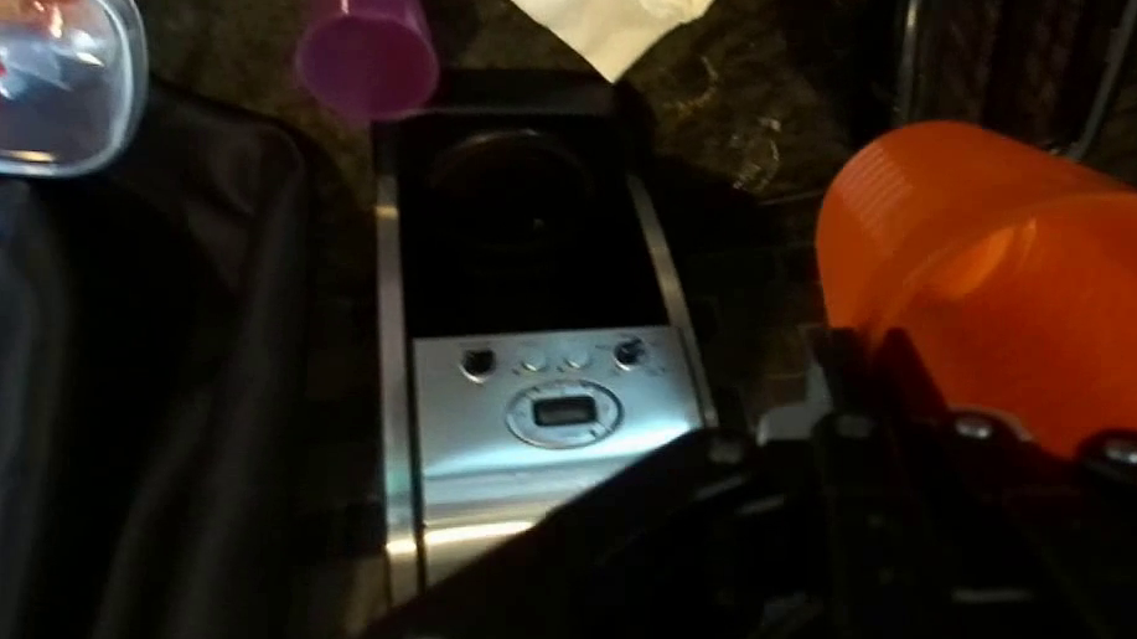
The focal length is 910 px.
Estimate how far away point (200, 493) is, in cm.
61.5
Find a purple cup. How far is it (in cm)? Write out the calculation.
Position in the image: (367, 66)
Edge pixels: (295, 53), (424, 18)
Size in the image = √((424 - 295)² + (53 - 18)²) = 134 px
True size ≈ 7.4 cm
Depth = focal length · true size / size in the image = 910 · 7.4 / 134 = 50.3 cm
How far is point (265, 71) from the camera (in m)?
0.612
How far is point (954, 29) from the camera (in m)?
0.480
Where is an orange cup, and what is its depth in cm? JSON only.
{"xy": [1066, 295], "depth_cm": 23.2}
